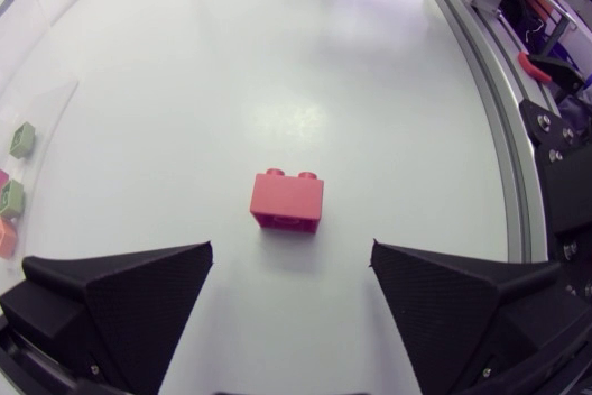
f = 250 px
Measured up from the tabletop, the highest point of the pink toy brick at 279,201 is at 31 mm.
